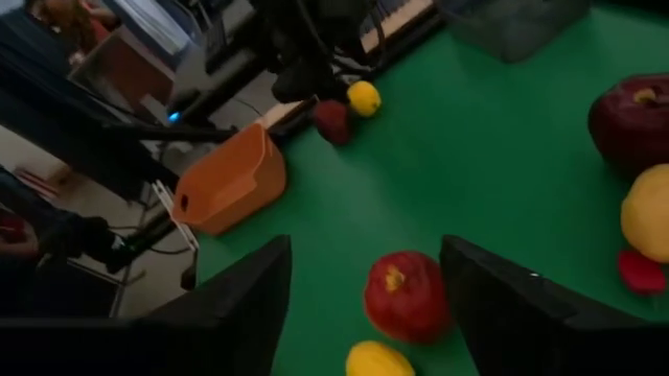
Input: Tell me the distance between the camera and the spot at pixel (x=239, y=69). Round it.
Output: 95 cm
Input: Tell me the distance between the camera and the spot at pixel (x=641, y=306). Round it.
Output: 25 cm
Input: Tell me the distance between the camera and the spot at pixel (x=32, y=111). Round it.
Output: 51 cm
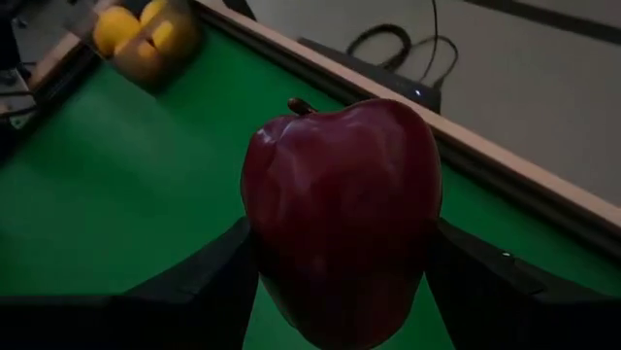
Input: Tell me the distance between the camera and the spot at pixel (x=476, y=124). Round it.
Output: 114 cm
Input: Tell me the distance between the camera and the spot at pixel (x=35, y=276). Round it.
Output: 41 cm
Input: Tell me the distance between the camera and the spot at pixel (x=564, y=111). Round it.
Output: 106 cm
